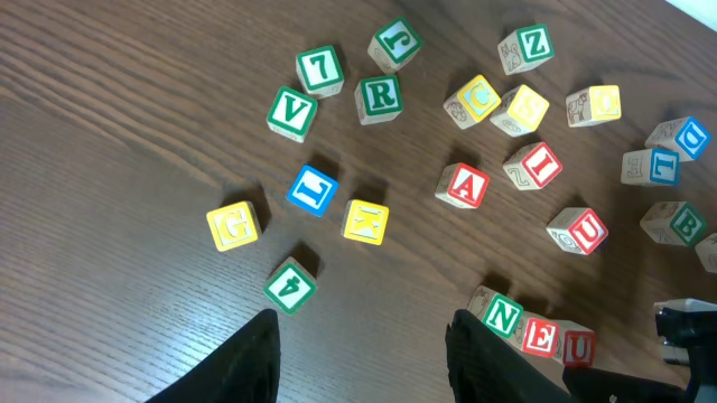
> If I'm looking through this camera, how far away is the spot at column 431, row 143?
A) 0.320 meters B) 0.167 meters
A
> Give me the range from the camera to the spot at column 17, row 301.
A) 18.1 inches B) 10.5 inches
B
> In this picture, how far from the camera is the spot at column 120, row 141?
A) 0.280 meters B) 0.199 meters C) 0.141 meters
A
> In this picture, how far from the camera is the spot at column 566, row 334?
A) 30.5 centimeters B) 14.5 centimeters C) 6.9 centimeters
A
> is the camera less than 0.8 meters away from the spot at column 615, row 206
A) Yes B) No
A
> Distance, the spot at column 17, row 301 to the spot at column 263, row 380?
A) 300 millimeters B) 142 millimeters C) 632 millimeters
A
